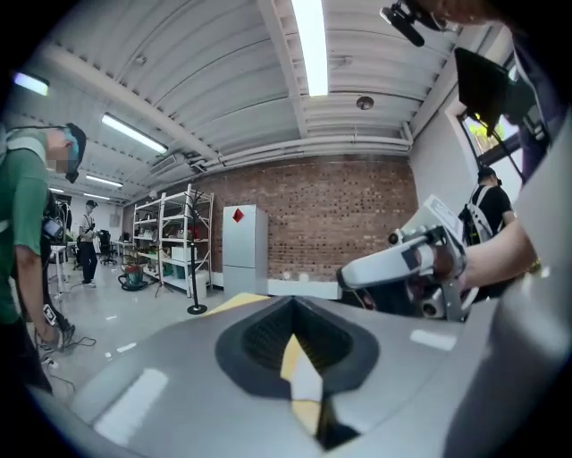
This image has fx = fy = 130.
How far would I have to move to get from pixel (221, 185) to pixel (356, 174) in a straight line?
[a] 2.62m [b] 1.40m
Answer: a
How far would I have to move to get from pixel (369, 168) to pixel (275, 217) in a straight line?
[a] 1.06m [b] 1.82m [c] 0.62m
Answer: b
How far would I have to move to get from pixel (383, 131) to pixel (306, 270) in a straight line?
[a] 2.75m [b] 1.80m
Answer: a
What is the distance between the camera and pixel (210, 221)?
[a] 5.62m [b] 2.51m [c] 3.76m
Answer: b
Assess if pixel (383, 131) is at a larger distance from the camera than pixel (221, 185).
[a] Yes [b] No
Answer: b
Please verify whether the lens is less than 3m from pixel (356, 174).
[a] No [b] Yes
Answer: b
